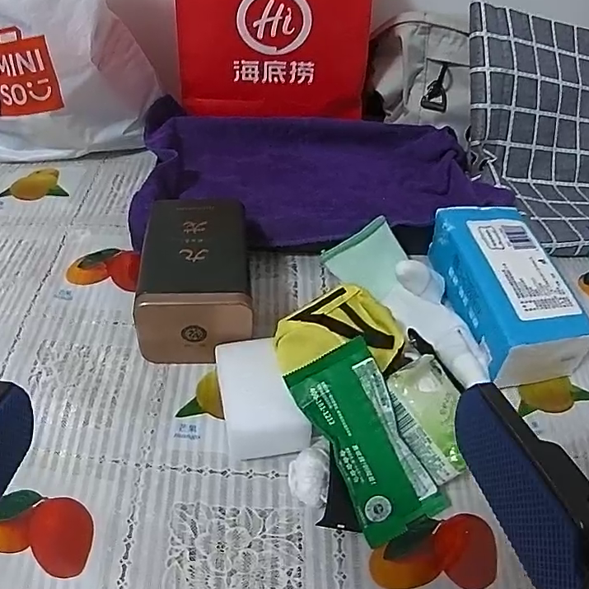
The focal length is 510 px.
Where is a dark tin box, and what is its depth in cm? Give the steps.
Position in the image: (193, 280)
Edge pixels: (136, 282), (251, 281)
Size in the image = sqrt((251 - 136)^2 + (282 - 281)^2) = 115 px
Physical size ≈ 7.9 cm
Distance = focal length * physical size / size in the image = 510 * 7.9 / 115 = 35.0 cm
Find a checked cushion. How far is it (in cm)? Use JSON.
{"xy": [559, 123], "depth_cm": 53.5}
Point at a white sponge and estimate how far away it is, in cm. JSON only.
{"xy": [259, 399], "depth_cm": 30.0}
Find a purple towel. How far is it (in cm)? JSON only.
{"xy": [304, 173], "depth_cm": 56.4}
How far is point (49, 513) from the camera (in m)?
0.263
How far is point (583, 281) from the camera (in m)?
0.433
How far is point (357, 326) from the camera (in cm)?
36.0
